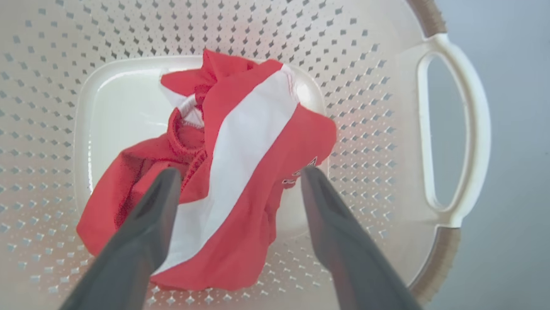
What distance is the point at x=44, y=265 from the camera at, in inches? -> 8.1
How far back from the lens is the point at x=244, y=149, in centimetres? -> 20.7
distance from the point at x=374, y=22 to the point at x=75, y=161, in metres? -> 0.286
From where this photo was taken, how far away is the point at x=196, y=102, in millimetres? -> 245
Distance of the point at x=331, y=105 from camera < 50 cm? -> yes
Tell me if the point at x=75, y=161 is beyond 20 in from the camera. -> no
